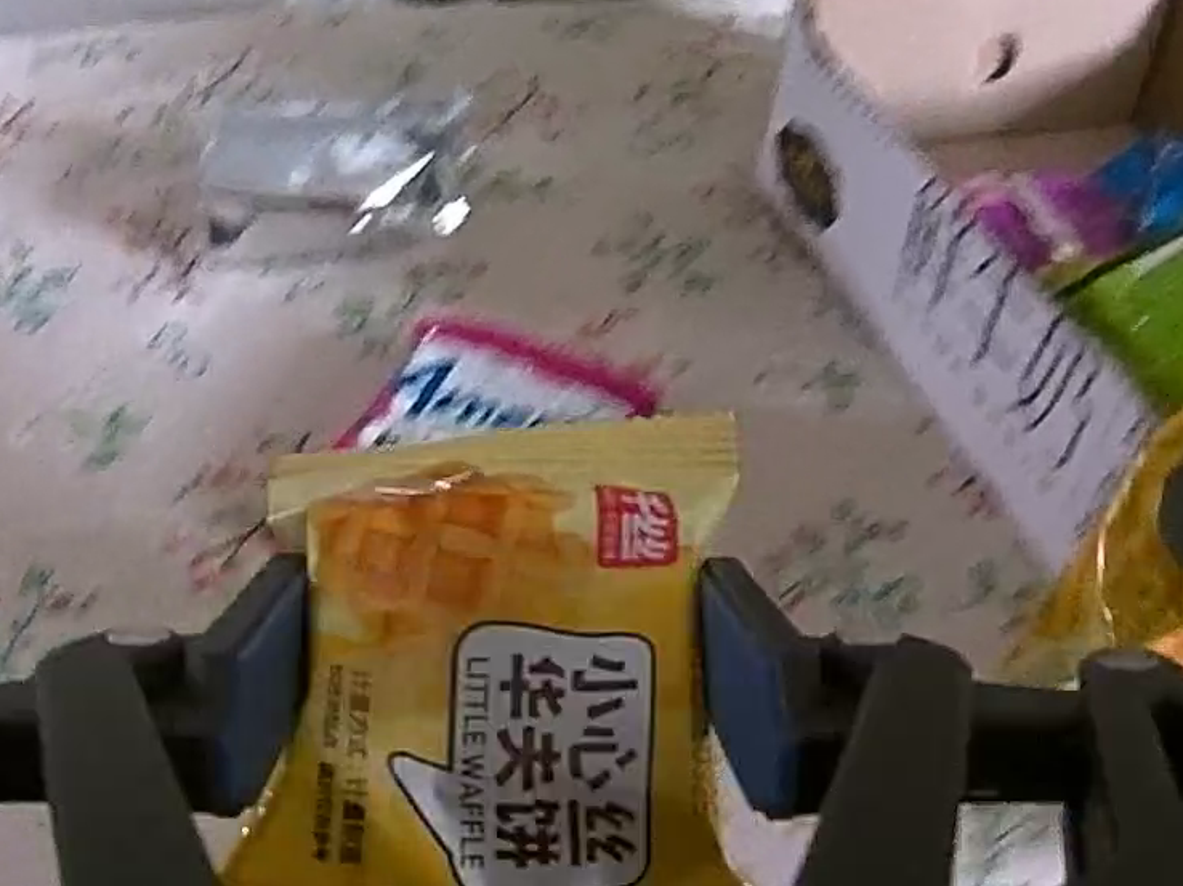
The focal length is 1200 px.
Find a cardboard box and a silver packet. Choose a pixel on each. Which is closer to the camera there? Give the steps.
Cardboard box: at (936, 64), depth ≈ 39.4 cm
Silver packet: at (295, 181), depth ≈ 34.5 cm
Comparison: 34.5 < 39.4
Closer: silver packet
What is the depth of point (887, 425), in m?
0.32
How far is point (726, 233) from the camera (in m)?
0.39
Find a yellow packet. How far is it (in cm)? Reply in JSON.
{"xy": [500, 731], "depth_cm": 12.6}
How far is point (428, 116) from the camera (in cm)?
37.0
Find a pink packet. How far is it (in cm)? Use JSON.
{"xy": [473, 375], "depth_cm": 30.2}
